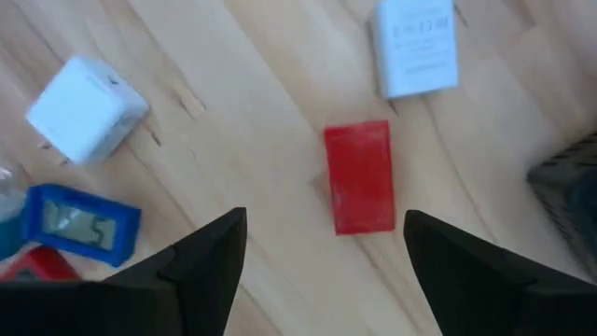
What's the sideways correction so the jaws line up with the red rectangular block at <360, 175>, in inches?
About 0.9in to the right.
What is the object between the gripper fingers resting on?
The red block is resting on a light wooden surface.
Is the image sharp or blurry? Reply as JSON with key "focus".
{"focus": "blurry"}
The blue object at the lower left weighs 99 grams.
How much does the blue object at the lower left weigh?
99 grams
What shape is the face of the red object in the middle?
It is a rectangle.
